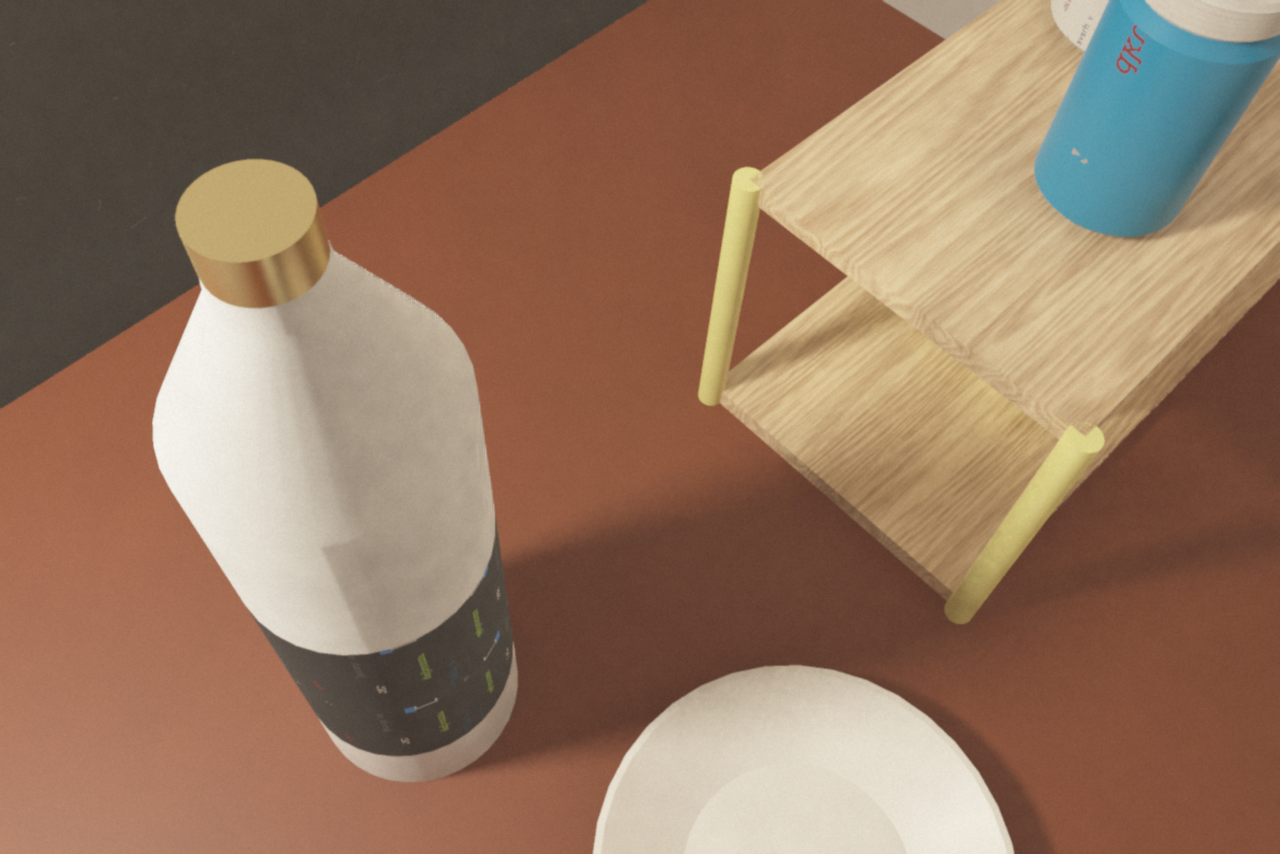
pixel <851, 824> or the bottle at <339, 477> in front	bottle at <339, 477>
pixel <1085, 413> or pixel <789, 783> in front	pixel <1085, 413>
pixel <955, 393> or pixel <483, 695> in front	pixel <483, 695>
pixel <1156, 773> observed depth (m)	0.50
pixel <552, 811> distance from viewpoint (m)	0.48
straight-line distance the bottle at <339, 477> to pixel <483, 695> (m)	0.19
